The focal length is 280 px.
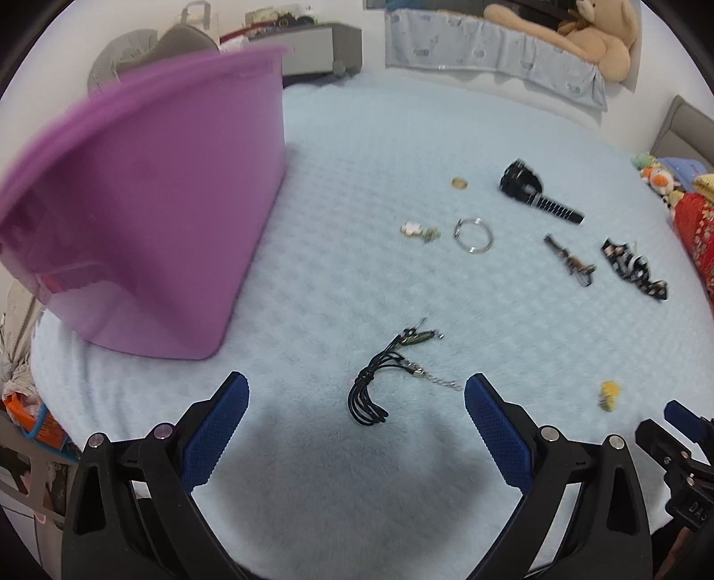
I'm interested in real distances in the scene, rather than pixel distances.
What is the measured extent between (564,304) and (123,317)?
1.168 ft

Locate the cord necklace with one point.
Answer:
(364, 377)

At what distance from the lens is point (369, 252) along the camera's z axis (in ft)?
0.805

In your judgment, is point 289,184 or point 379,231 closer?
point 379,231

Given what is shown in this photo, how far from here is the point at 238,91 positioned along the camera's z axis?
137mm

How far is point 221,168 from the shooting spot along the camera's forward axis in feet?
0.489

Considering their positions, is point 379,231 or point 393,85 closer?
point 379,231

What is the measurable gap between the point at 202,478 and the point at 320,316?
0.151 metres

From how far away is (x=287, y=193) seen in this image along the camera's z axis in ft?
1.021

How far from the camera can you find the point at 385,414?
15.9cm

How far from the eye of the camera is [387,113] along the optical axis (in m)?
0.524

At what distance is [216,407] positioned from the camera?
0.081 meters

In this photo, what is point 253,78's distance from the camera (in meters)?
0.152

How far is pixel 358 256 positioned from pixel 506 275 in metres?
0.141

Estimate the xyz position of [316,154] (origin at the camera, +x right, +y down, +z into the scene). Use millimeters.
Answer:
(-63, -223, 379)

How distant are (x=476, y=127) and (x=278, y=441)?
67.5 cm

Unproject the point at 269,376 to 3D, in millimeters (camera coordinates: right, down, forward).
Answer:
(-60, 54, 176)

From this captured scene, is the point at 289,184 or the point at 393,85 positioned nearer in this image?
the point at 289,184
